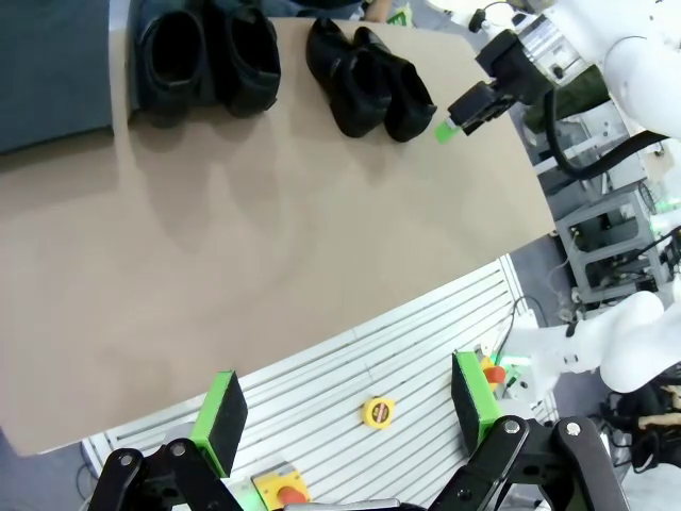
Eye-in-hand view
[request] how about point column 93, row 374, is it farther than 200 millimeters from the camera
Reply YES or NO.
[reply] YES
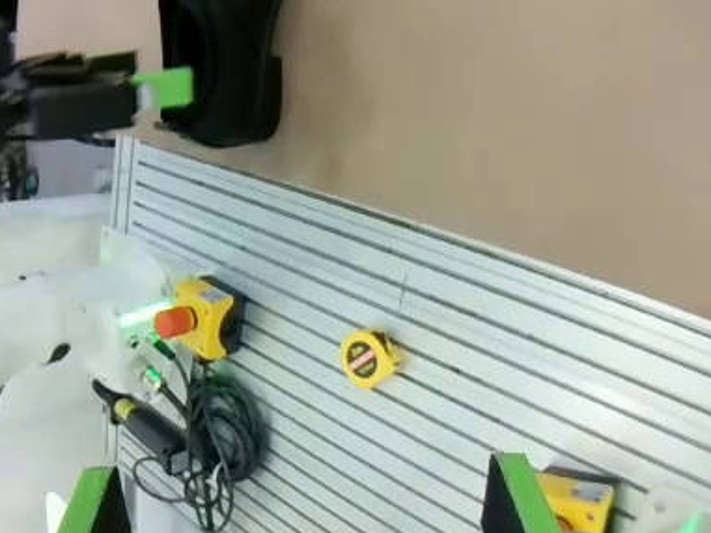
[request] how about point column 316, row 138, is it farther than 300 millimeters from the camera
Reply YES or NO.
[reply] YES
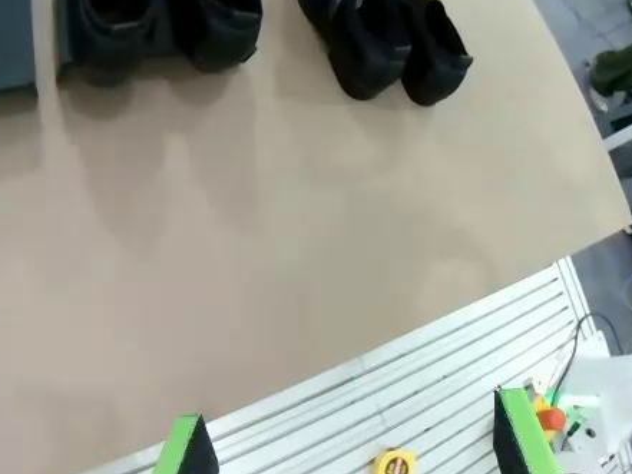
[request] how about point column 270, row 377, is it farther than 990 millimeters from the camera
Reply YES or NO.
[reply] NO
